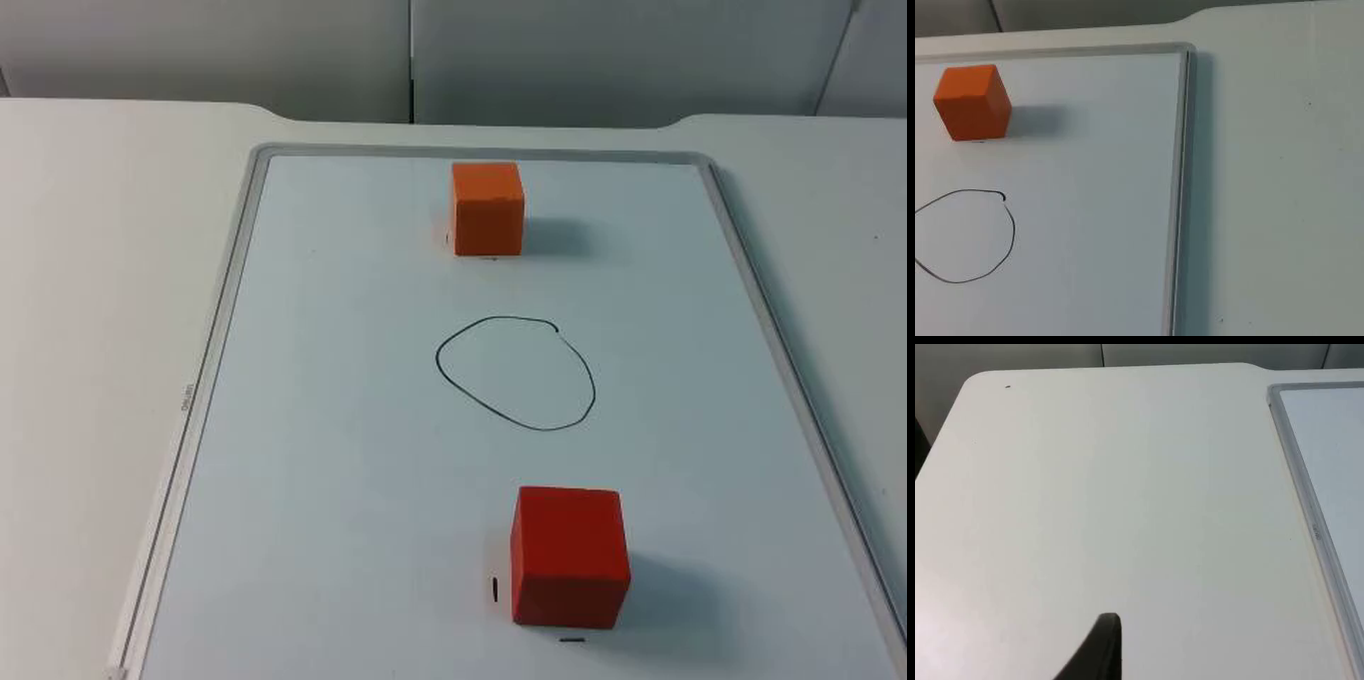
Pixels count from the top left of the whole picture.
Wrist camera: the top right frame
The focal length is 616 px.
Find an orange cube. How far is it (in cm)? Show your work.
Location: (971, 102)
Edge pixels: (969, 66), (975, 140)
Apparent size = √((975 - 969)² + (140 - 66)²) = 74 px
Actual size ≈ 6.7 cm
Distance from the camera = focal length × actual size / apparent size = 616 × 6.7 / 74 = 55.8 cm
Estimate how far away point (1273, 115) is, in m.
0.587
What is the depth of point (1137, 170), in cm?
54.5
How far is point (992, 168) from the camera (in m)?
0.561
